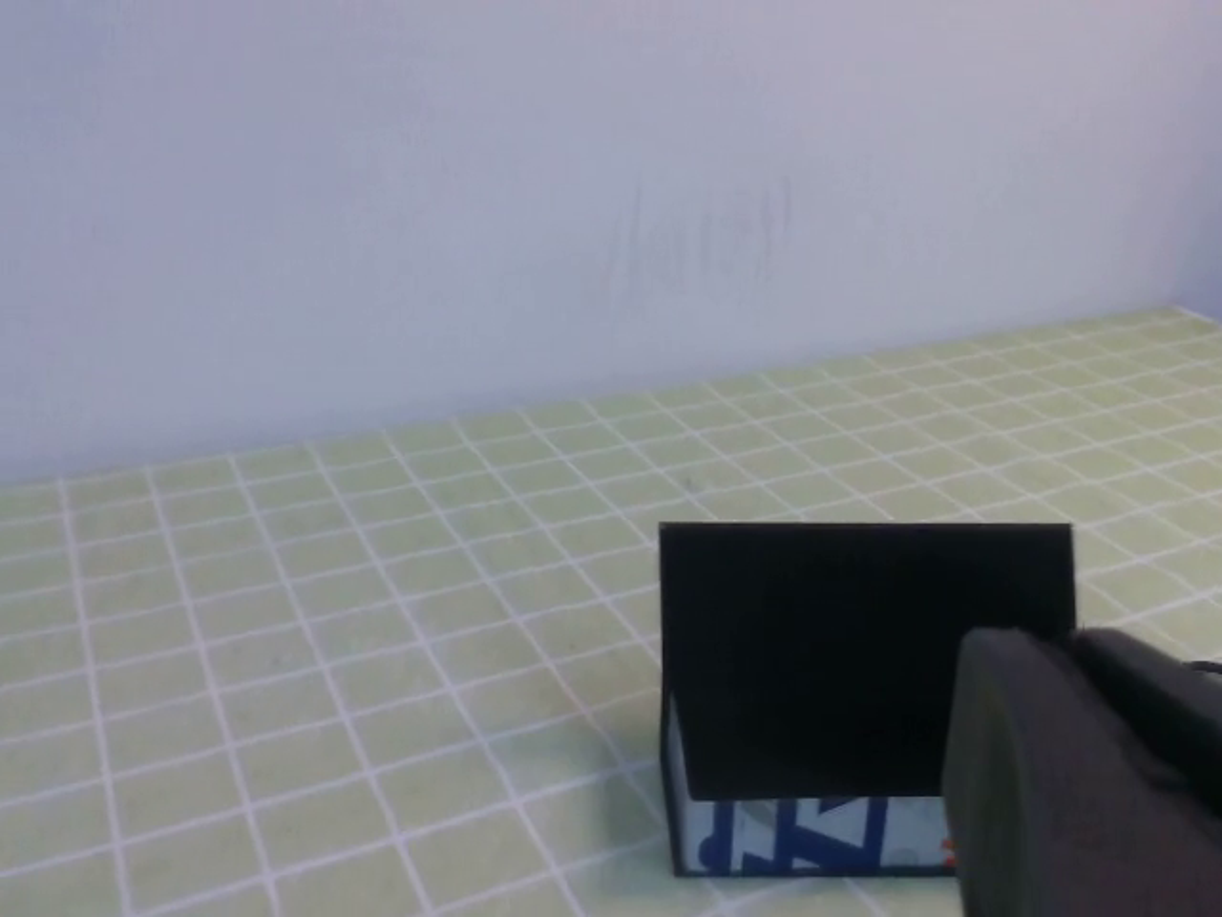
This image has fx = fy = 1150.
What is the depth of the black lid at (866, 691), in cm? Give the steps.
Real span ≈ 10.1 cm
Edges: (866, 524), (866, 795)
Span in the image = 795 - 524 = 271 px
Distance from the camera = focal length * real span / span in the image = 1150 * 10.1 / 271 = 42.9 cm
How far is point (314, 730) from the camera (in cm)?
51.8
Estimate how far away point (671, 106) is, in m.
0.772
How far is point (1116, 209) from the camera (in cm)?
95.2
